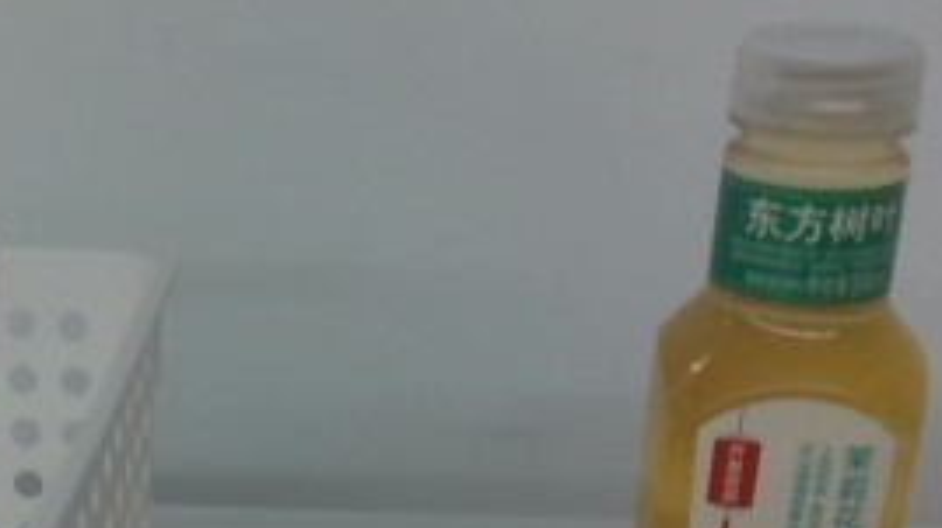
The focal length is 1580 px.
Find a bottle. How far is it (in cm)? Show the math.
Pixel: (786, 372)
Edges: (649, 409), (915, 453)
Span in the image = √((915 - 649)² + (453 - 409)²) = 270 px
True span ≈ 6.0 cm
Depth = focal length · true span / span in the image = 1580 · 6.0 / 270 = 35.1 cm
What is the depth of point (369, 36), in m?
0.56
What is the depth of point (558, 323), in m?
0.60
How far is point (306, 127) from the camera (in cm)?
57.5
